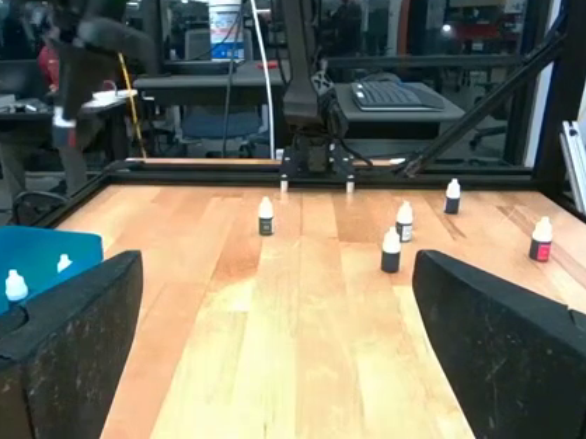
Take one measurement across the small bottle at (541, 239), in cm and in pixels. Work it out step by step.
Physical size ≈ 4.9 cm
Opposite edges: (538, 261), (545, 218)
Apparent size = √((545 − 538)² + (261 − 218)²) = 44 px
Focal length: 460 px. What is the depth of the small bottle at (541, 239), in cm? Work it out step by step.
Distance from the camera = focal length × physical size / apparent size = 460 × 4.9 / 44 = 51.2 cm
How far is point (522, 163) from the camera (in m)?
0.873
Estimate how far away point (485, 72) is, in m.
2.372
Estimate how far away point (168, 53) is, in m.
1.178
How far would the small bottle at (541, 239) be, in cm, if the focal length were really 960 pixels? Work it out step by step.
Distance from the camera = focal length × physical size / apparent size = 960 × 4.9 / 44 = 106.9 cm
